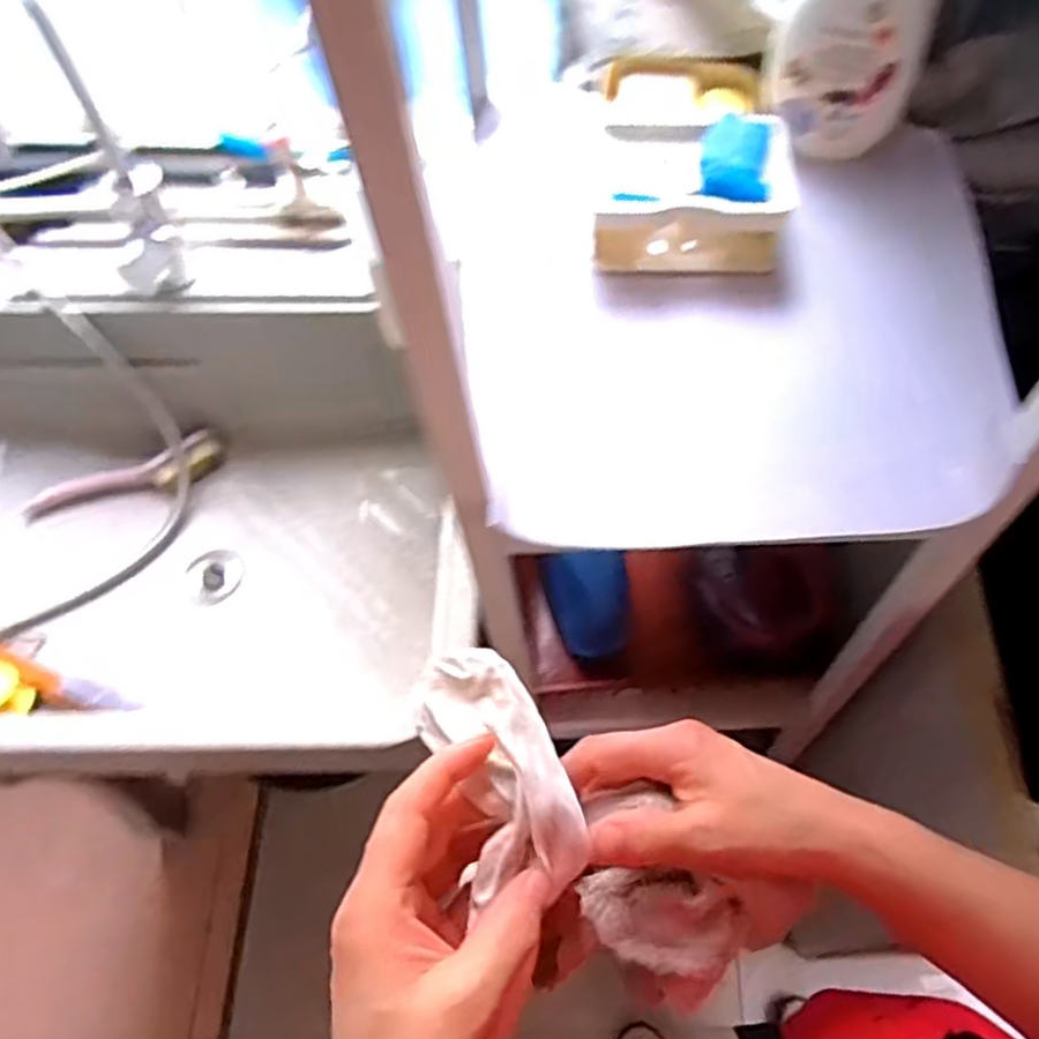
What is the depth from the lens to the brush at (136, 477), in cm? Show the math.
Edge pixels: (26, 521), (225, 444)
Physical size across the view ~ 25.1 cm
Apparent size = sqrt((225 - 26)**2 + (521 - 444)**2) = 213 px
Focal length ~ 790 px
Distance = focal length * physical size / apparent size = 790 * 25.1 / 213 = 93.1 cm
